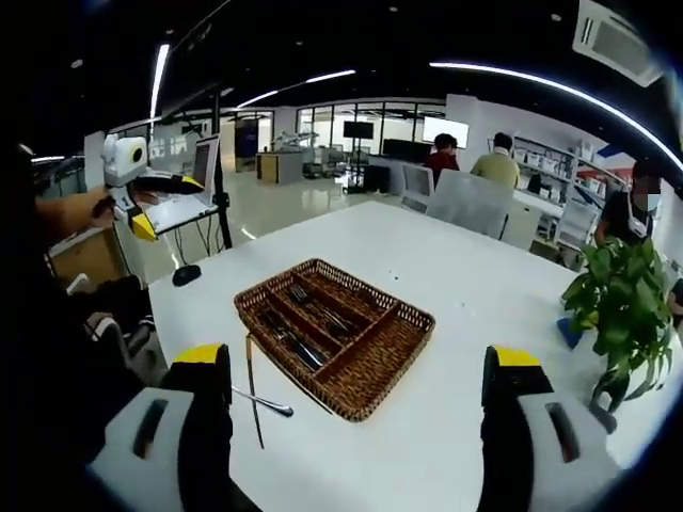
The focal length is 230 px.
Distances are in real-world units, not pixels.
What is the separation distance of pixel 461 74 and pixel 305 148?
4.325 meters

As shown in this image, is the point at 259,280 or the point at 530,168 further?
the point at 530,168

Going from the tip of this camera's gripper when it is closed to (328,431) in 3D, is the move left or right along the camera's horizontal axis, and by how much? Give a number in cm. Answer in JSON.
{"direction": "left", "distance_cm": 5.0}

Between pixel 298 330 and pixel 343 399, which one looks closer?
pixel 343 399

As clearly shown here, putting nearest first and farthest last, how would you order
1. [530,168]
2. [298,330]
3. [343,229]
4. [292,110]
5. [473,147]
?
[298,330]
[343,229]
[530,168]
[473,147]
[292,110]

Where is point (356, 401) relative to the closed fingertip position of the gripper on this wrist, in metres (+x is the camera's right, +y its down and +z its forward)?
(-0.007, 0.190, 0.170)

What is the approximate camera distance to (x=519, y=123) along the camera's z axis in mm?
3391

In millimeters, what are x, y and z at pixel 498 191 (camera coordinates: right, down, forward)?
(756, -295, 975)

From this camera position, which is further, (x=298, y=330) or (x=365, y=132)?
(x=365, y=132)

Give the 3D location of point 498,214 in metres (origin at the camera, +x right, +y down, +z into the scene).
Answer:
(0.744, -0.169, 0.978)

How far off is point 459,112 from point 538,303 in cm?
543.2

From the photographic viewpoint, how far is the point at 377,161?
472.4 cm

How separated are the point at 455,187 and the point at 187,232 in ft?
11.270

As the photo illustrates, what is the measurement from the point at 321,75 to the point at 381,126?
7.670 feet

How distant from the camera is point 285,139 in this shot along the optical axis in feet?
17.520

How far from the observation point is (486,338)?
416 mm

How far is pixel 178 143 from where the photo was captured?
4234mm

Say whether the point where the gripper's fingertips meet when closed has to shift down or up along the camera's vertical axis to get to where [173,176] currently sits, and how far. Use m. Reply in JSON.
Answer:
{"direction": "up", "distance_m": 0.180}

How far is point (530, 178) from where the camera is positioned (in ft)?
11.991

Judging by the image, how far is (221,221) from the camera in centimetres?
82.3

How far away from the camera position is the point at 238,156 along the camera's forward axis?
573.5 centimetres

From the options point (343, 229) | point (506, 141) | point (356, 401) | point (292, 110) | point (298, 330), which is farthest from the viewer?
point (292, 110)

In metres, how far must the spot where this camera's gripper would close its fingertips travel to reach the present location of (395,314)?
0.356

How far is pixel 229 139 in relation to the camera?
5.470 m

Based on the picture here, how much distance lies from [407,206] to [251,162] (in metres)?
5.595

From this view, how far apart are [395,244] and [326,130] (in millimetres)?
6188

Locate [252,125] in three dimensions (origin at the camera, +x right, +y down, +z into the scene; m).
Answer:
(-3.050, -3.670, 5.517)
